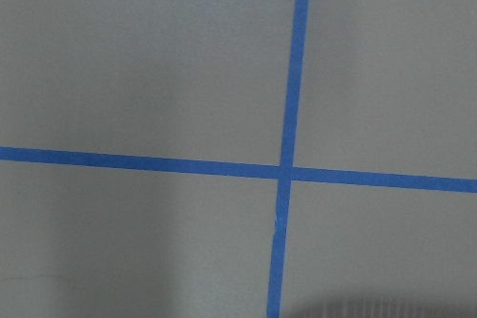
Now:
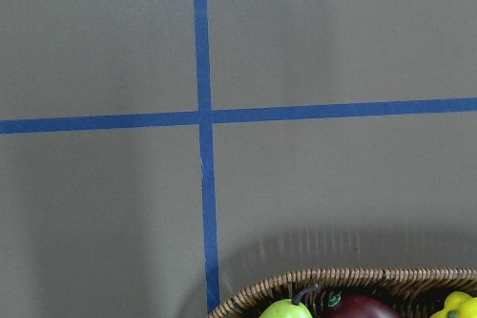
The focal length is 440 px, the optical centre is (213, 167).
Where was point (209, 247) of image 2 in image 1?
[272, 304]
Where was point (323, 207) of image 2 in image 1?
[392, 278]
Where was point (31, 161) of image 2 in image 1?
[104, 195]
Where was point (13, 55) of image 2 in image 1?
[100, 87]
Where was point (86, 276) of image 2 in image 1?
[144, 317]
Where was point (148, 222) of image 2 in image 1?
[213, 270]
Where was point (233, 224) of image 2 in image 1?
[299, 284]
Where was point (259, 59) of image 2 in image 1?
[347, 121]
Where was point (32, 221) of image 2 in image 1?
[97, 255]
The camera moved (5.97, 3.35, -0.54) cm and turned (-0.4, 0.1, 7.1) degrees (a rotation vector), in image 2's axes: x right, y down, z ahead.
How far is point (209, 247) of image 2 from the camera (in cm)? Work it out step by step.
Match in image 1: (272, 304)
Lens distortion: small
Without the rotation = (272, 304) rotated by (0.4, -0.1, -7.1) degrees = (287, 292)
Shift in x = 287 − 209 = 78 px
Pixels from centre = 287 − 213 = 74 px
Depth = (focal length × move right − pixels from centre × move ahead) ÷ shift = (440 × 5.97 − 74 × (-0.54)) ÷ 78 = (2626.8 − (-39.96)) ÷ 78 = 2666.76 ÷ 78 = 34.2 cm
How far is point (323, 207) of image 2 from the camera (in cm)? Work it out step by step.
Match in image 1: (392, 278)
Lens distortion: small
Without the rotation = (392, 278) rotated by (0.4, -0.1, -7.1) degrees = (403, 252)
Shift in x = 403 − 323 = 80 px
Pixels from centre = 403 − 213 = 190 px
Depth = (focal length × move right − pixels from centre × move ahead) ÷ shift = (440 × 5.97 − 190 × (-0.54)) ÷ 80 = (2626.8 − (-102.6)) ÷ 80 = 2729.4 ÷ 80 = 34.1 cm
